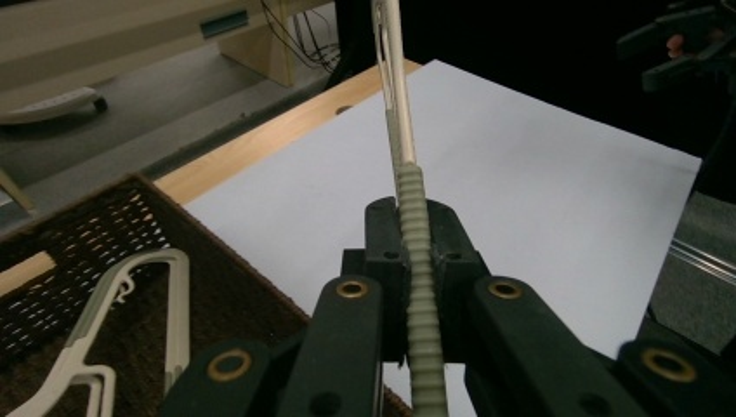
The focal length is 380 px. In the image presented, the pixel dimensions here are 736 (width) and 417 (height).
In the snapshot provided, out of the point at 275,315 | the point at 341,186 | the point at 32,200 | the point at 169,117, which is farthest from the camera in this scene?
the point at 169,117

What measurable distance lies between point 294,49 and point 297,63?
0.305 ft

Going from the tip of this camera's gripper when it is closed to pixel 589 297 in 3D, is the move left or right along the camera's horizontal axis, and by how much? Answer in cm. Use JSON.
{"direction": "right", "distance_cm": 22.9}

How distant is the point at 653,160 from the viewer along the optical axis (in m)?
0.572

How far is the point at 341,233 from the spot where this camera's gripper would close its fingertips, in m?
0.348

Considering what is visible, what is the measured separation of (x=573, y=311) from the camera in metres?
0.395

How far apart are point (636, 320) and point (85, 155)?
1.786 meters

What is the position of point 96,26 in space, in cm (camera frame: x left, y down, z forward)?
(85.8, -57.1, 117.5)

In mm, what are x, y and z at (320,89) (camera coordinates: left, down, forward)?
(239, -586, 1856)

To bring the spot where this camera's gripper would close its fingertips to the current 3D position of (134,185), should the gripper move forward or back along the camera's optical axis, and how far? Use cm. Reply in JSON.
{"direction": "forward", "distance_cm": 23.4}

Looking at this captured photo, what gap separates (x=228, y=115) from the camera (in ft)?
5.514

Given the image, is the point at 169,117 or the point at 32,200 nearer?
the point at 32,200

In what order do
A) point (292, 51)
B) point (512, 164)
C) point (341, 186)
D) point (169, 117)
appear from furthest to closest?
point (292, 51) → point (169, 117) → point (512, 164) → point (341, 186)

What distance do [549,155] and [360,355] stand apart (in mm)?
598

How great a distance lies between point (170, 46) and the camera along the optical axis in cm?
137.4

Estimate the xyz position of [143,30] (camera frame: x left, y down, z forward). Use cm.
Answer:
(77.2, -60.9, 127.8)

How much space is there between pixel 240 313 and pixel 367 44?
4.755 feet

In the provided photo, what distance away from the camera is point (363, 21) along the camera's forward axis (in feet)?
4.932

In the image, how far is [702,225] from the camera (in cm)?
120.2

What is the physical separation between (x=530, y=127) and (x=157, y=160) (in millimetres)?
1373

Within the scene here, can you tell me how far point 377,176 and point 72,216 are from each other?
1.132ft

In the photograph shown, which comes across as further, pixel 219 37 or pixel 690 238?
pixel 219 37

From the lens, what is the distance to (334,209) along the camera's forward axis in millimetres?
486

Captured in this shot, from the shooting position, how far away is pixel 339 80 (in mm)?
1685

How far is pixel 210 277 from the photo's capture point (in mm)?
373

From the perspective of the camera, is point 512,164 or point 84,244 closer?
point 84,244

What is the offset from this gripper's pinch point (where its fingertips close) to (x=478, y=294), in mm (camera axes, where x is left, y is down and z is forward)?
(-11, 9, -41)
